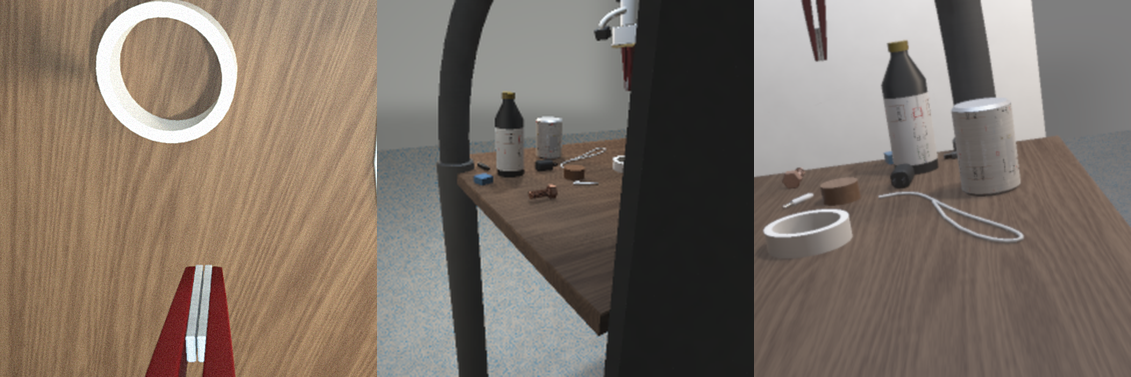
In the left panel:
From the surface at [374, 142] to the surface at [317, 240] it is 3.8 in.
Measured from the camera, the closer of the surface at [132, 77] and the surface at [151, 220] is the surface at [132, 77].
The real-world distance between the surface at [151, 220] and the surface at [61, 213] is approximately 3.0 in.
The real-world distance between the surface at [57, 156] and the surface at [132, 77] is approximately 3.7 in.
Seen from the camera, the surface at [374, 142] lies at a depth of 12.3 in.
